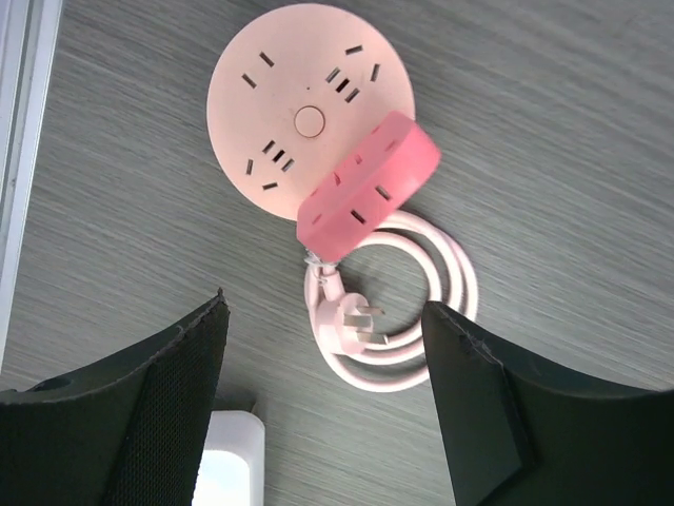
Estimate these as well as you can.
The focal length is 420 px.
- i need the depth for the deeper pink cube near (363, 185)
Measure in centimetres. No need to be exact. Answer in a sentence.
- The depth is 15 cm.
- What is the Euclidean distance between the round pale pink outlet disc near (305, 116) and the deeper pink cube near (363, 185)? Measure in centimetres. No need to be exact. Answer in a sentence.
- I get 6 cm.
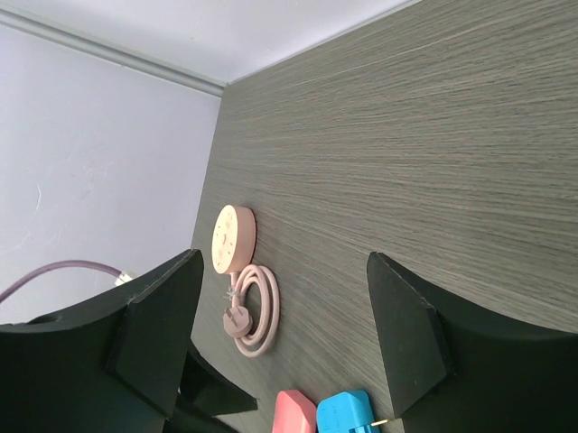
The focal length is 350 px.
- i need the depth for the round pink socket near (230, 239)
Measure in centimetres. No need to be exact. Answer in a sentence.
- The depth is 49 cm.
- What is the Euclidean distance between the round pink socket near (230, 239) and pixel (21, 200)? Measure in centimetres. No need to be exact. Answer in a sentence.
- I get 46 cm.
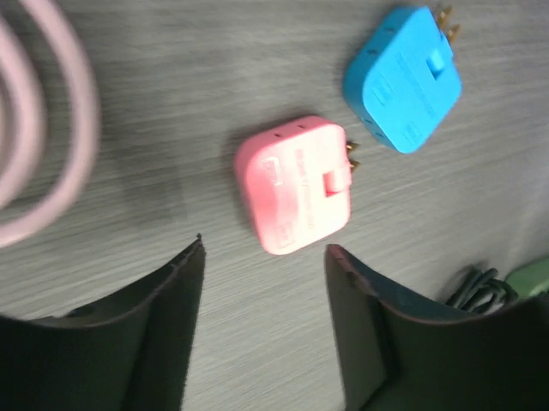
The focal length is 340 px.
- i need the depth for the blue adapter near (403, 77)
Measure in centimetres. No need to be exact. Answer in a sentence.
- The depth is 17 cm.
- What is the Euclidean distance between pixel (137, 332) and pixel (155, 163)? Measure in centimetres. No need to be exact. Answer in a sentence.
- I get 9 cm.
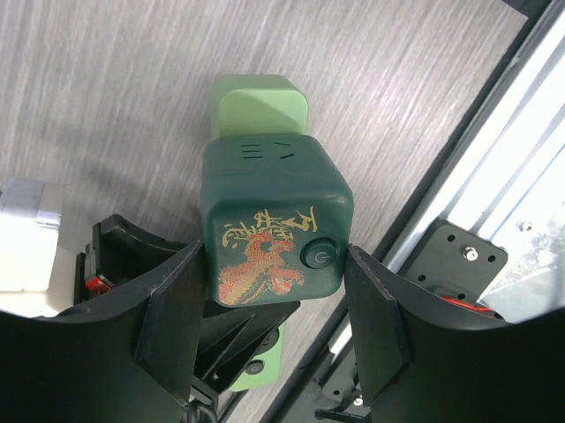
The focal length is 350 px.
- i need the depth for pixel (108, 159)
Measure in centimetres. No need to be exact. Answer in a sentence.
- The depth is 26 cm.
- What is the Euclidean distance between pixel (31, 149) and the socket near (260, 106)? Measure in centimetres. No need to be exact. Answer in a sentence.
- I get 20 cm.
